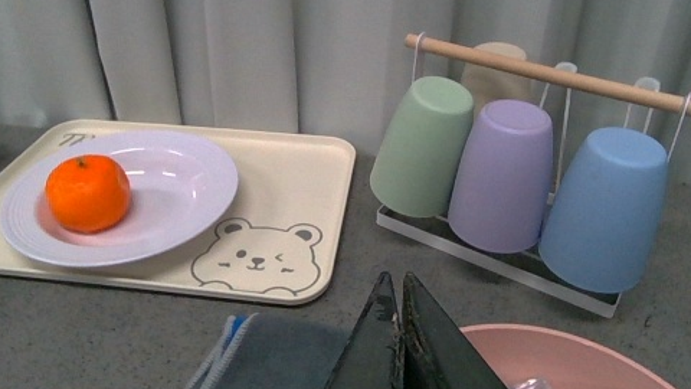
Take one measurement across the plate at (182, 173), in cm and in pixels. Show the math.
Physical span ≈ 22.0 cm
Edges: (2, 227), (235, 169)
Apparent span = √((235 − 2)² + (227 − 169)²) = 240 px
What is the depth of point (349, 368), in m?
0.075
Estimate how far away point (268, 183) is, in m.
0.633
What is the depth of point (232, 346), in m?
0.412
